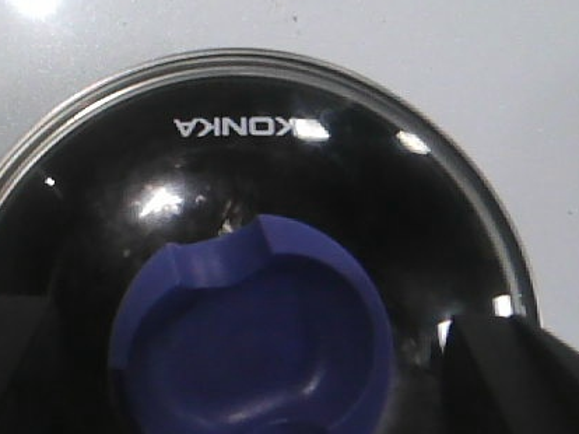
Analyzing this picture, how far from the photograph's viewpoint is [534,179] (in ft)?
1.008

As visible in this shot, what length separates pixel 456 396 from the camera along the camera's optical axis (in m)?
0.104

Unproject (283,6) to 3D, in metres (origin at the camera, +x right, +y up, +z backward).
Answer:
(-0.003, 0.095, -0.306)

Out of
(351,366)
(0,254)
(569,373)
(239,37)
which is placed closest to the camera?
(569,373)

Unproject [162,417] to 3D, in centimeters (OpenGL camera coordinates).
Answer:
(-2.7, -4.2, -14.6)

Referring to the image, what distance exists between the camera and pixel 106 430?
0.185m

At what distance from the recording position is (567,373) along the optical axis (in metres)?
0.088

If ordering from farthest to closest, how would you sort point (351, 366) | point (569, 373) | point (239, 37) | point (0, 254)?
point (239, 37) > point (0, 254) > point (351, 366) > point (569, 373)

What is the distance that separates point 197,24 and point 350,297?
0.613ft

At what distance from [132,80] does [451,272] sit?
11.1 cm

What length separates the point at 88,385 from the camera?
186 millimetres

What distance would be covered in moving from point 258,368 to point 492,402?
2.81 inches

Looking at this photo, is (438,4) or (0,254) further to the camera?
(438,4)

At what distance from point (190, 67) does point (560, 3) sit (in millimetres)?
197

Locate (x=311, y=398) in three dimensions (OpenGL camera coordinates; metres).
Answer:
(0.005, -0.040, -0.153)

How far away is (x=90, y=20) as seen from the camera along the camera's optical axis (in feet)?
0.972

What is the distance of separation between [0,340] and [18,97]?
22.6 cm

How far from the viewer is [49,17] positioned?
0.295 metres

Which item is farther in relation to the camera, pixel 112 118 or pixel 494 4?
pixel 494 4

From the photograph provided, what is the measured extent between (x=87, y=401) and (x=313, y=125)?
10.0cm

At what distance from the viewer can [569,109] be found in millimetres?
314

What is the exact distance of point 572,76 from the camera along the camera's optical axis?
0.316 metres

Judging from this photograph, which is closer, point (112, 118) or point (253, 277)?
point (253, 277)
